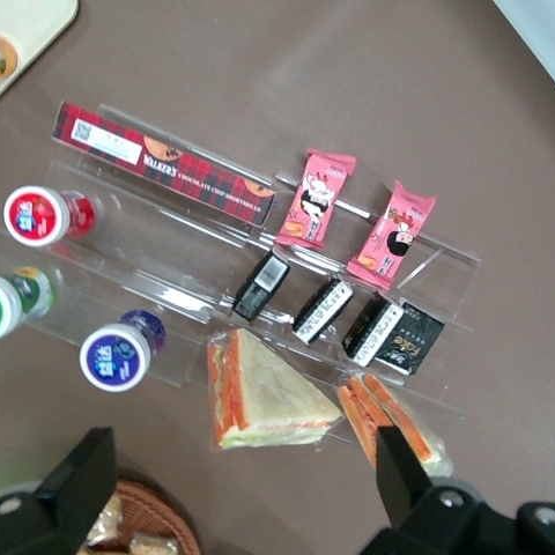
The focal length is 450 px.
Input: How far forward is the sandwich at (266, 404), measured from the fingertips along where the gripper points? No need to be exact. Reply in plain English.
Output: Moving straight along its axis, the tool tip reaches the level of the sandwich at (266, 404) after 21 centimetres.
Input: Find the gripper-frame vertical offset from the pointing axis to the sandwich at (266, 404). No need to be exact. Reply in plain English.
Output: The gripper's vertical error to the sandwich at (266, 404), expressed in its own frame, is 8 centimetres down.
